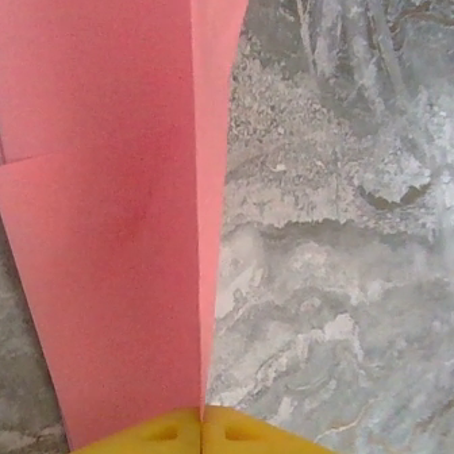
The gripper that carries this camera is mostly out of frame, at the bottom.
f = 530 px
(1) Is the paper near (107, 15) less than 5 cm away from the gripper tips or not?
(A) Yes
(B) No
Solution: (B)
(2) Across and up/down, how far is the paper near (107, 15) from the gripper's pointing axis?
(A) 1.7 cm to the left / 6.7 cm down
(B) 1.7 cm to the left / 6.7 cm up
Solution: (B)
